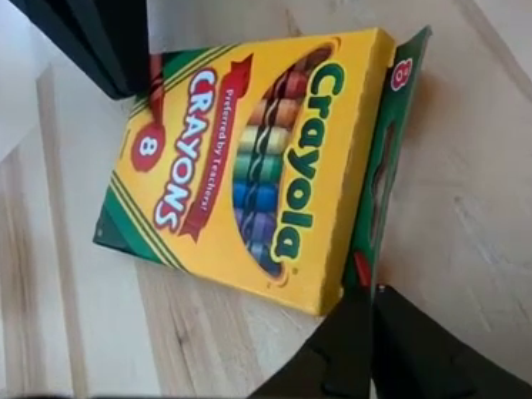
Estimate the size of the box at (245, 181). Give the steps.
Actual size ≈ 7.0 cm
Edges: (214, 278), (293, 39)
Size in the image = √((293 - 214)² + (278 - 39)²) = 252 px
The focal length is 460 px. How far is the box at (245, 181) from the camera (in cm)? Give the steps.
Distance from the camera = focal length · actual size / size in the image = 460 · 7.0 / 252 = 12.8 cm
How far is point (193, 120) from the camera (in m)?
0.144
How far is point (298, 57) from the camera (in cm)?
12.5
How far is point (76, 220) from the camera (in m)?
0.177
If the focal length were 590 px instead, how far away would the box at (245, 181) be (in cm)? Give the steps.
Distance from the camera = focal length · actual size / size in the image = 590 · 7.0 / 252 = 16.4 cm
